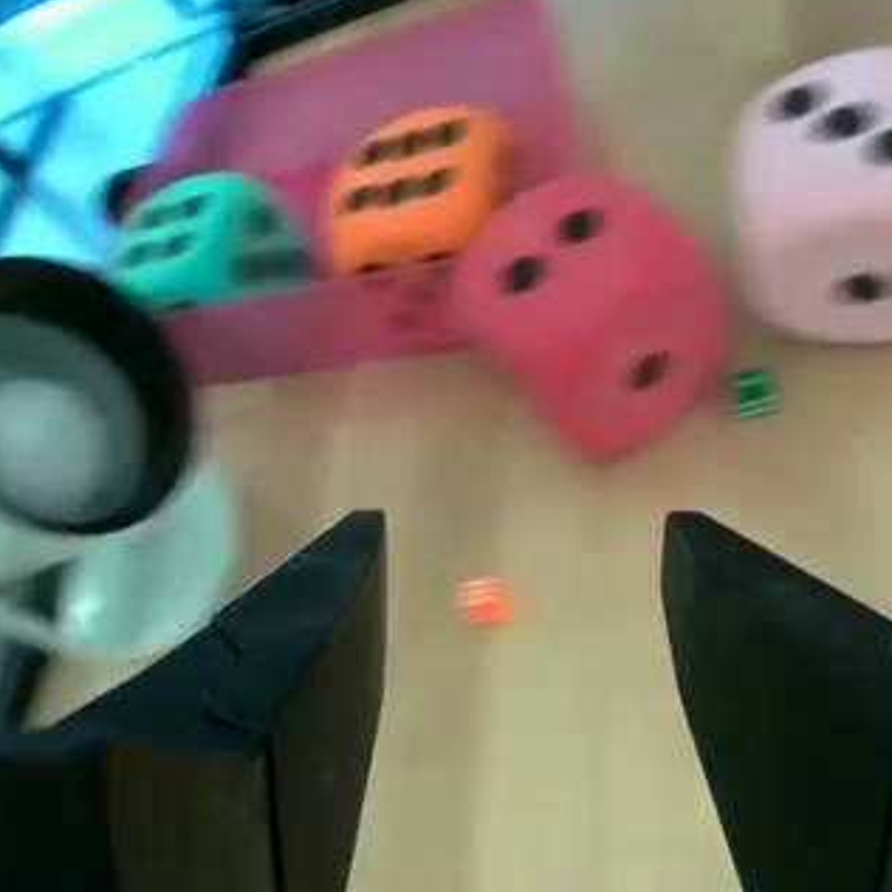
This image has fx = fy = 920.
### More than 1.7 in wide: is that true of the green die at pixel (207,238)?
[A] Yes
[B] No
A

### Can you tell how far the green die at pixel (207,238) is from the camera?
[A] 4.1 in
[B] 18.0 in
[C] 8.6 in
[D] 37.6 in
B

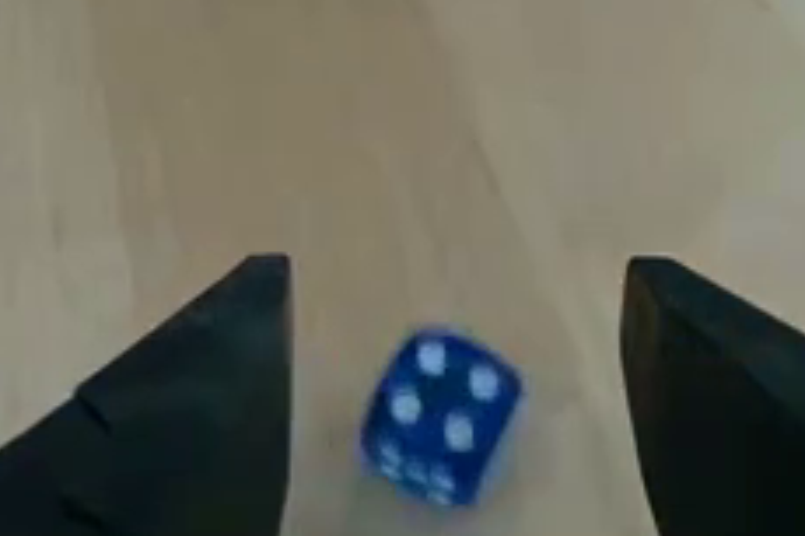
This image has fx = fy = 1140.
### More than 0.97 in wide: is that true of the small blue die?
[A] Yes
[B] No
B

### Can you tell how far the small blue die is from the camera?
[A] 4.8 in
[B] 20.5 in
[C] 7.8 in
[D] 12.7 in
A

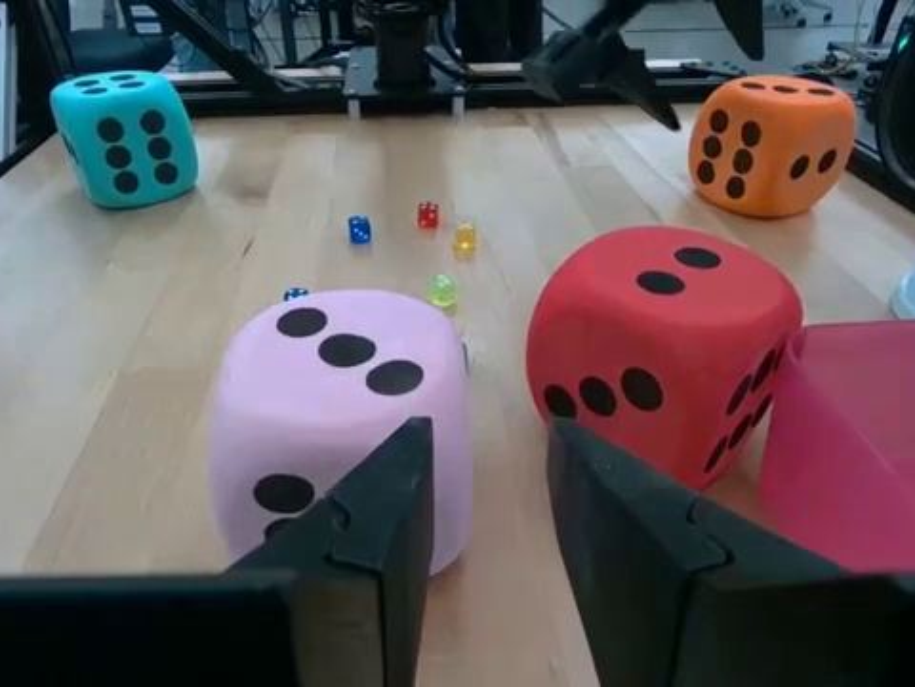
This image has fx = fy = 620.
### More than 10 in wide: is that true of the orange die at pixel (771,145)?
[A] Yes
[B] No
B

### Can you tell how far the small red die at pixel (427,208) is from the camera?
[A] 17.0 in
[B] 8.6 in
A

